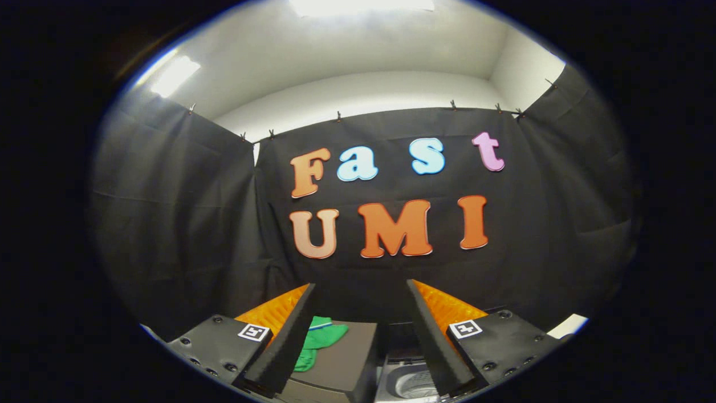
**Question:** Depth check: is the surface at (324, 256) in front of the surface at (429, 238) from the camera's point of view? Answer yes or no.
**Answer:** No.

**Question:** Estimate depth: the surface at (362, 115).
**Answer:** Approx. 128.4 centimeters.

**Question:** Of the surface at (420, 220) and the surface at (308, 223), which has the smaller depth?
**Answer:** The surface at (420, 220).

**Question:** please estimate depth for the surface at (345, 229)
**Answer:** Approx. 106.2 centimeters.

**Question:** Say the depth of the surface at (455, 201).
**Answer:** Approx. 93.0 centimeters.

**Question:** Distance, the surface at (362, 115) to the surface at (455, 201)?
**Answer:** Approx. 96.3 centimeters.

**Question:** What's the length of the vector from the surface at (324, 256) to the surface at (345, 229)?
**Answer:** Approx. 23.2 centimeters.

